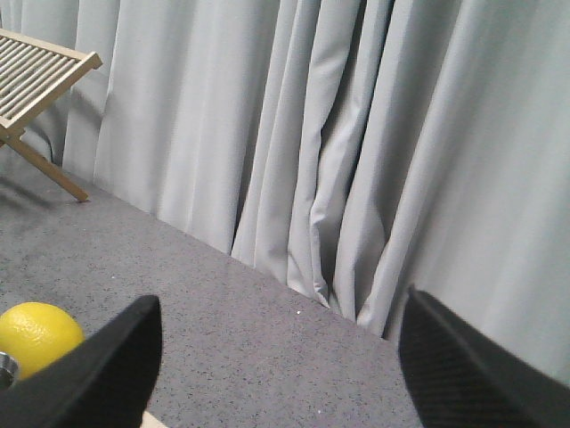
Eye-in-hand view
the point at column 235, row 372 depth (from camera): 495 millimeters
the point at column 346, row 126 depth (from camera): 584 millimeters
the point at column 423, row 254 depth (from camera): 600 millimeters
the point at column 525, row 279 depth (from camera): 511 millimeters
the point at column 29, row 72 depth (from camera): 782 millimeters
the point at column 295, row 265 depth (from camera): 696 millimeters
